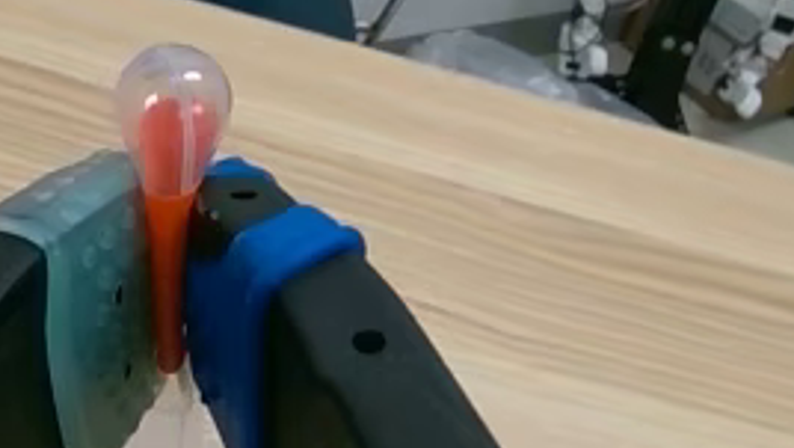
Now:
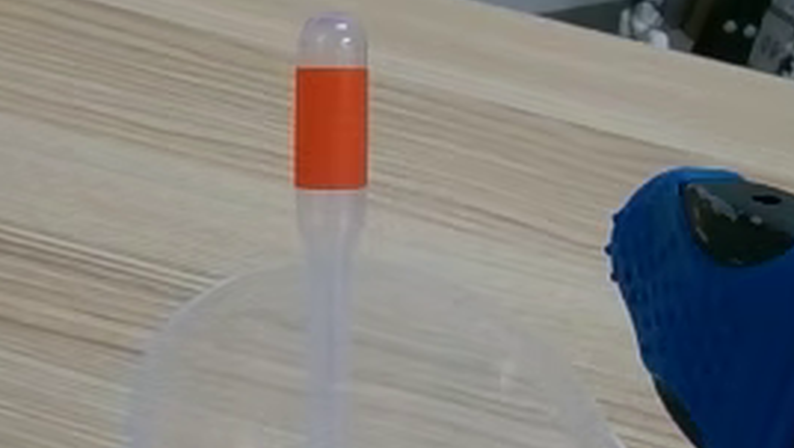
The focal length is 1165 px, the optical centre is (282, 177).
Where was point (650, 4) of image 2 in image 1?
[590, 18]
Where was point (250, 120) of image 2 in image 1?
hidden
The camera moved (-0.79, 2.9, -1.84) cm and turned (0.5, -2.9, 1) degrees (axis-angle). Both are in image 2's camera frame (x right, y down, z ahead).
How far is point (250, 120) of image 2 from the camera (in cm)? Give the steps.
Match in image 1: hidden, so can't triangulate
Estimated depth: about 39.6 cm
